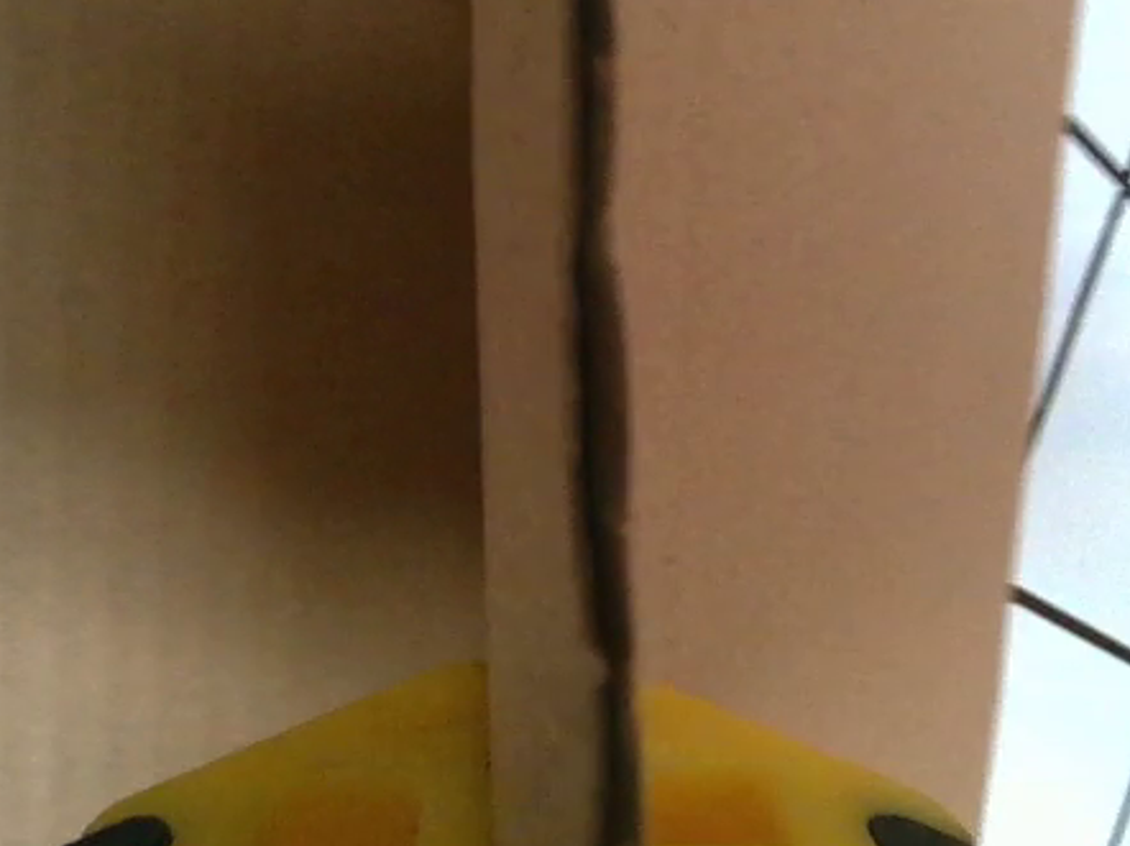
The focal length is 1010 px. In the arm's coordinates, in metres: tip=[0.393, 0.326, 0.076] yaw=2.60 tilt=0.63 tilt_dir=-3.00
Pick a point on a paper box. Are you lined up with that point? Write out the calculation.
Paper box: pixel (60, 231)
Where the gripper would land if it went straight down: (304, 556)
Offset right in the image ≈ -0.031 m
Offset up in the image ≈ 0.047 m
Image right, in the arm's axes = (cos(yaw), sin(yaw)) = (cos(2.60), sin(2.60)) = (-0.857, 0.516)
Image up, in the arm's axes = (-sin(yaw), cos(yaw)) = (-0.516, -0.857)
Move = offset right × image right + offset up × image up = -0.031 × (-0.857, 0.516) + 0.047 × (-0.516, -0.857) = (0.002, -0.056) m
Goal = tip + move = (0.393, 0.326) + (0.002, -0.056) = (0.395, 0.270) m
Distance to move = √(0.002² + (-0.056)²) = 0.056 m
Lined up (within 0.02 m)? 0.056 ≥ 0.02, so no
